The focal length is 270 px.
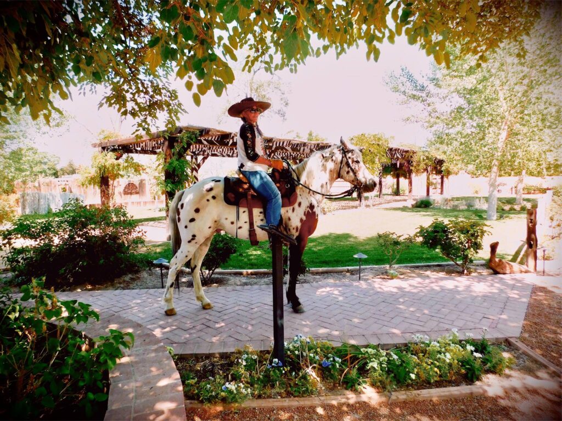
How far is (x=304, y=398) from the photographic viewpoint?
2568mm

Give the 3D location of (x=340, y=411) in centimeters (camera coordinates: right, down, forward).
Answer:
(54, 181, 245)

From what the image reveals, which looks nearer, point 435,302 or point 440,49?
point 440,49

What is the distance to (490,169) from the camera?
15.1m

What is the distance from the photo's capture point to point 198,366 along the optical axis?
10.1 ft

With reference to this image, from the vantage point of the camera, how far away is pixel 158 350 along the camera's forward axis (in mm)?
2645

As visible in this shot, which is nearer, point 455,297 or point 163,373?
point 163,373

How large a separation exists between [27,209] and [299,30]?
24.2m

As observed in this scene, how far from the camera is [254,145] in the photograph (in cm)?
372

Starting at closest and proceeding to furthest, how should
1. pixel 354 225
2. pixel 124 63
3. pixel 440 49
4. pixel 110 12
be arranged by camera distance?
pixel 440 49
pixel 110 12
pixel 124 63
pixel 354 225

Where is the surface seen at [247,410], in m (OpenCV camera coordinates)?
(-0.30, 1.80, 2.45)

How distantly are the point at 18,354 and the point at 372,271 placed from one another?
21.0ft

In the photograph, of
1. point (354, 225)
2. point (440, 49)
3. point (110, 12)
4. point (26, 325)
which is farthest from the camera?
point (354, 225)

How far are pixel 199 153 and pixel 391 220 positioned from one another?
1016 centimetres

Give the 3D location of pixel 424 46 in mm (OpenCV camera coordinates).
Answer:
(1769, -2026, 3359)

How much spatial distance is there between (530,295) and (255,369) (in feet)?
17.6

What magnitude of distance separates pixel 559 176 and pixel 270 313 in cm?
698

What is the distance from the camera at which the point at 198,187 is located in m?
4.23

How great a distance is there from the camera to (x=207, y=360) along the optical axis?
10.4 feet

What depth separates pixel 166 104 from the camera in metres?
5.03

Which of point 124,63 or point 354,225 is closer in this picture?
point 124,63

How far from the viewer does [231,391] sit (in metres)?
2.55

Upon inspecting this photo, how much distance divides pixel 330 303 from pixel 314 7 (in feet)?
13.9
